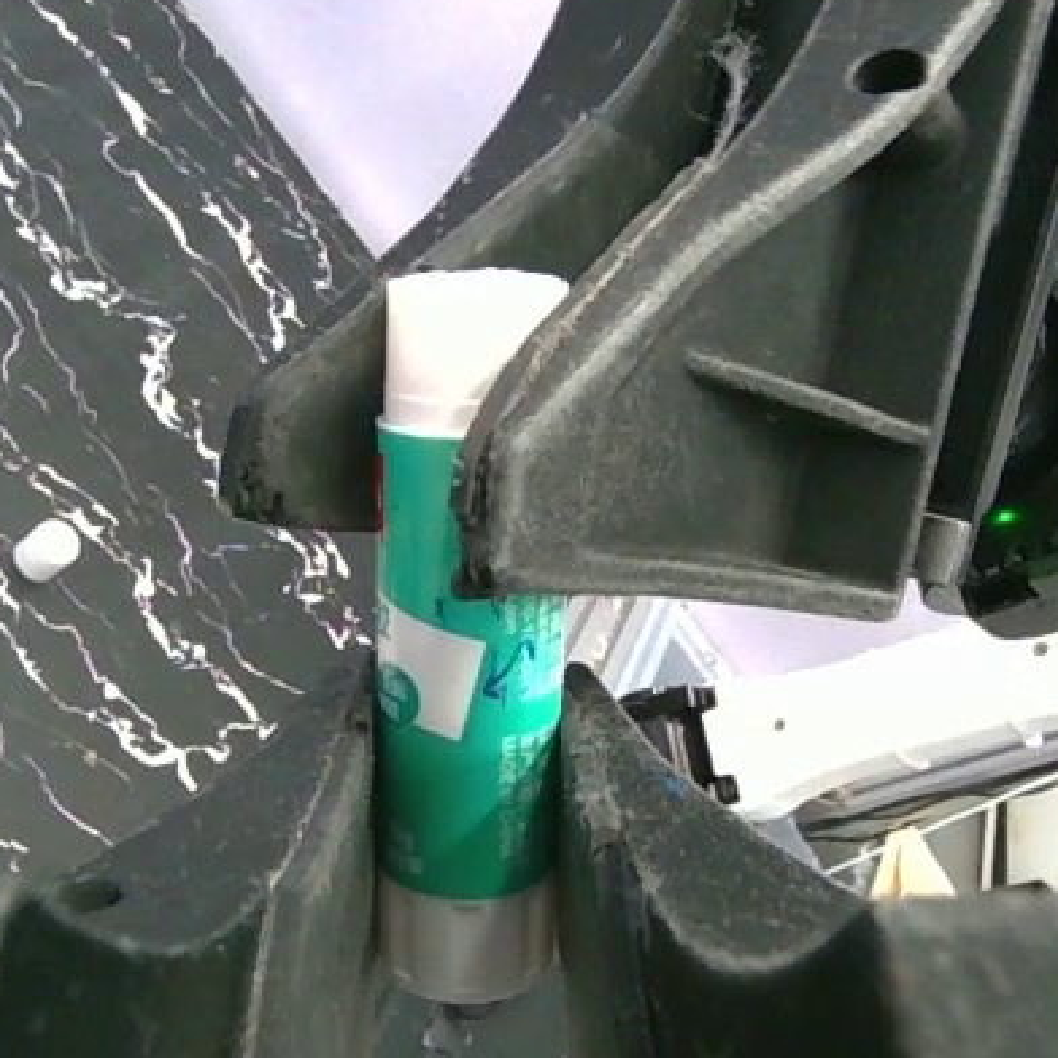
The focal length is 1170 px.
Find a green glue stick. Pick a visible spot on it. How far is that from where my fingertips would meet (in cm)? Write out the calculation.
Where the fingertips would meet: pixel (467, 671), depth ≈ 14.9 cm
Green glue stick: pixel (470, 654), depth ≈ 11.2 cm
Forward = object depth − fingertip depth = 11.2 − 14.9 = -3.7 cm
Right of the fingertips ≈ 0.1 cm
Down from the fingertips ≈ -0.6 cm
Total distance = √(forward² + right² + down²) = √((-3.7)² + 0.1² + (-0.6)²) = 3.7 cm
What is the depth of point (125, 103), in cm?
66.9
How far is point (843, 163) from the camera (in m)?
0.124
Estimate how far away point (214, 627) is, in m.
0.566
